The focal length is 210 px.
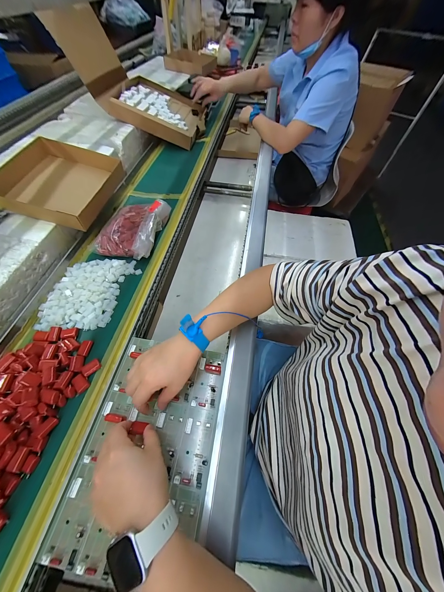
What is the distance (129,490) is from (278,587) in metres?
0.431

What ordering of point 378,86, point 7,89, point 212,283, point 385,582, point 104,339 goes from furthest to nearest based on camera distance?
point 7,89
point 378,86
point 212,283
point 104,339
point 385,582

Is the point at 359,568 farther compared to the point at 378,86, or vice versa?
the point at 378,86

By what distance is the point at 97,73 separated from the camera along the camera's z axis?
69.1 cm

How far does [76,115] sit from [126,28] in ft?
6.379

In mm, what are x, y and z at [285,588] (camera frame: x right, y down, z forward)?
(118, 544, 383)

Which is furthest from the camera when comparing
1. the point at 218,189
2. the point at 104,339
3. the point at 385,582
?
the point at 218,189

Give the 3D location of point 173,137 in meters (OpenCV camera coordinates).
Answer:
(-0.172, -0.564, 0.732)

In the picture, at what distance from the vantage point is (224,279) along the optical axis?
0.591 meters

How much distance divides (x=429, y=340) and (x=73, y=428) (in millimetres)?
455

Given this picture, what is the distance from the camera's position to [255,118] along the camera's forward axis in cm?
78.0

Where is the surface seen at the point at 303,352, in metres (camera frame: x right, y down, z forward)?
(0.141, 0.099, 0.359)

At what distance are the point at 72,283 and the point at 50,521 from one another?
37.1 cm

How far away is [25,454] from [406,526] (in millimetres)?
429

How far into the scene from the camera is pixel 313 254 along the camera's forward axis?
32.16 inches

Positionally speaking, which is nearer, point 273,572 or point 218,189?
point 273,572

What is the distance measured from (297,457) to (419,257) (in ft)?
0.921

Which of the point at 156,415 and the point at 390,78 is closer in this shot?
the point at 156,415

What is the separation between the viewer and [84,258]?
0.478 meters

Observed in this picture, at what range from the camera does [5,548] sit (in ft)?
0.814

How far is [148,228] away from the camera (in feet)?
1.537

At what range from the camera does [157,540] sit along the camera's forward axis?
0.607 feet

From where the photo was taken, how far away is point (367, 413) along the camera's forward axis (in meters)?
0.210
